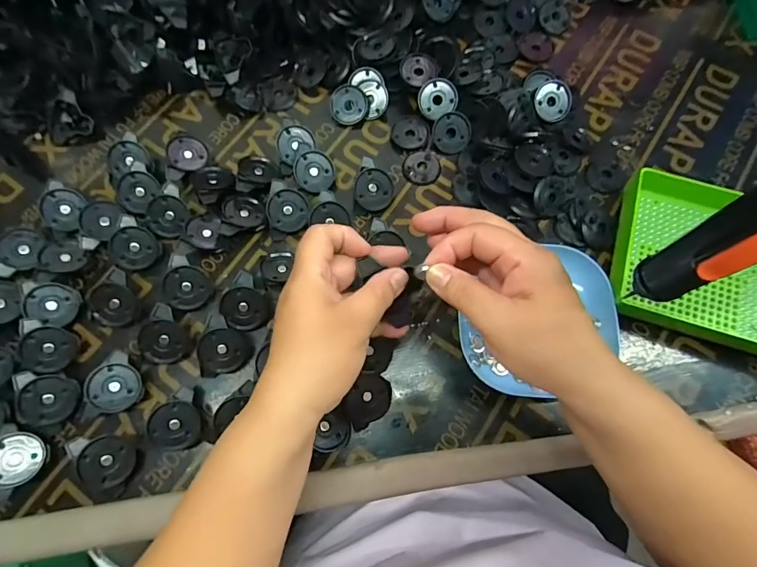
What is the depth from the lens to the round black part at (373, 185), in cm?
42.5
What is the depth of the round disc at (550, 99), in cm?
45.5
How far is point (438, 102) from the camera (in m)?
0.45
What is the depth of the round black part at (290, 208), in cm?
41.9
